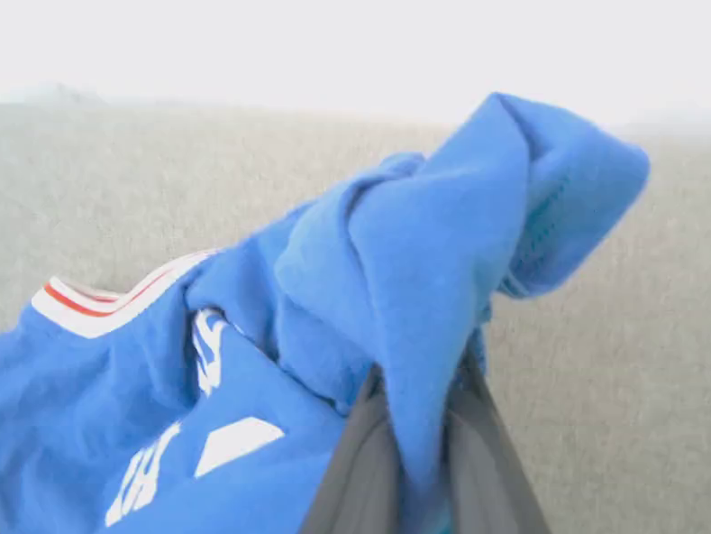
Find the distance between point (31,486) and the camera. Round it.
8 in
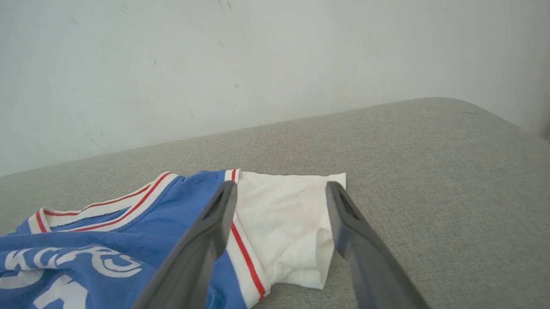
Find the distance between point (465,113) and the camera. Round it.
14 in
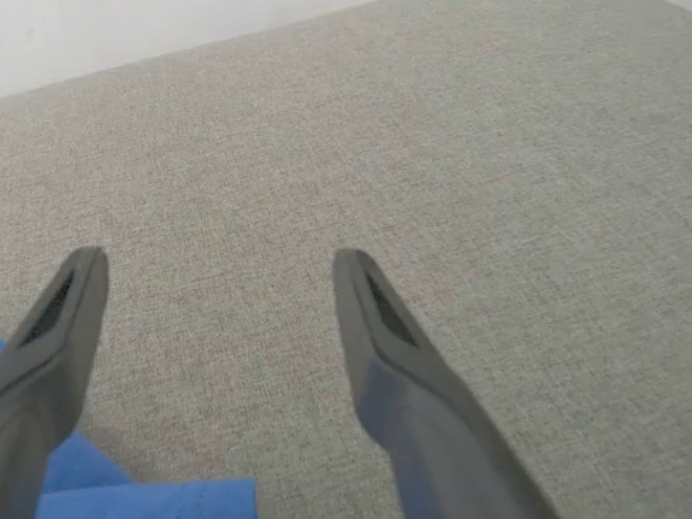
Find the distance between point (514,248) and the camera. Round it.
9 in
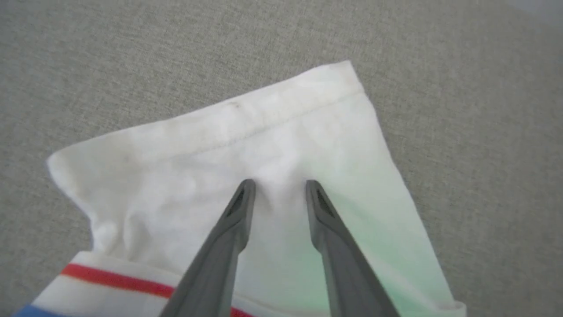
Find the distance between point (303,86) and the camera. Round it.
4 in
